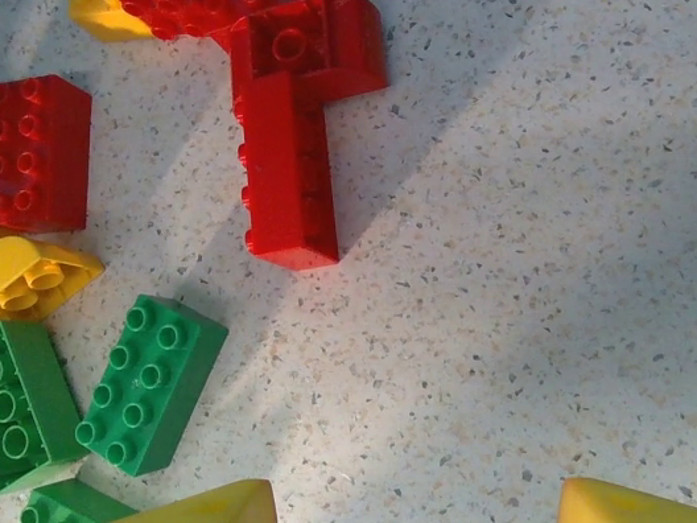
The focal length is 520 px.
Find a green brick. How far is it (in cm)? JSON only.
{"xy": [147, 394], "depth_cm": 19.5}
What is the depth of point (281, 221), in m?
0.173
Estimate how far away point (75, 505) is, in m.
0.202
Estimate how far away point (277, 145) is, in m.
0.175
